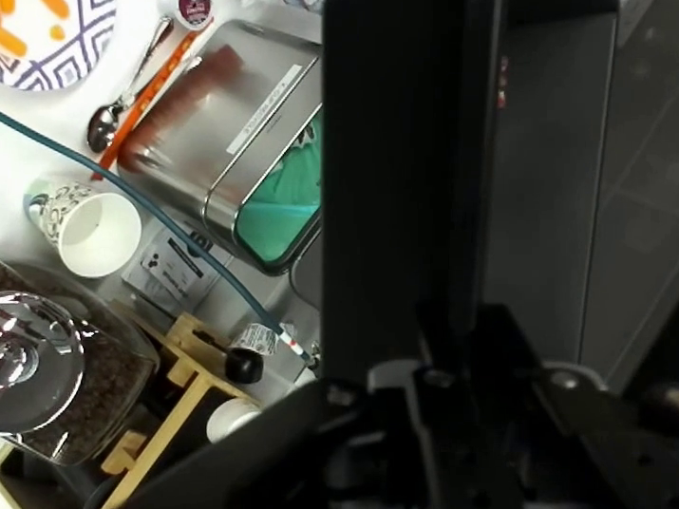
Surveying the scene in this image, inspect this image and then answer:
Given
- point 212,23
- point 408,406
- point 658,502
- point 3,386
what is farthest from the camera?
point 212,23

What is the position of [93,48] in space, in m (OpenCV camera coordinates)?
(-0.253, -0.211, 0.722)

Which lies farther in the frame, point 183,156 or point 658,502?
point 183,156

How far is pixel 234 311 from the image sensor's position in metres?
0.951

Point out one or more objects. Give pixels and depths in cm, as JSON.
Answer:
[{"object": "black tray", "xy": [397, 173], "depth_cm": 16.8}]

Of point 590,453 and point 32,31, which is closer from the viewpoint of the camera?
point 590,453

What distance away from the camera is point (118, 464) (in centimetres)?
75.7

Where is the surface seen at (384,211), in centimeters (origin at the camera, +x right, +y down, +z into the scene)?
(1.1, -1.1, 17.2)

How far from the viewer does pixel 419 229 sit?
0.551 ft

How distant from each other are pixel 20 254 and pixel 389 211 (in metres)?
0.687

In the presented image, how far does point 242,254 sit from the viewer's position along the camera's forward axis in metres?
0.722

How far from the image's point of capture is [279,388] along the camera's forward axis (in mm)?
875

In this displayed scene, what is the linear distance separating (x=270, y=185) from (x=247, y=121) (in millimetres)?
99

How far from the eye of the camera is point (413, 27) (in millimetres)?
160

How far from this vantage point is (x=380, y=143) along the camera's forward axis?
16.9cm

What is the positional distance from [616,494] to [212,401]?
73.6 centimetres

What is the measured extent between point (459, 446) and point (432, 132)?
84mm

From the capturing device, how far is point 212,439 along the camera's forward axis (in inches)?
31.15
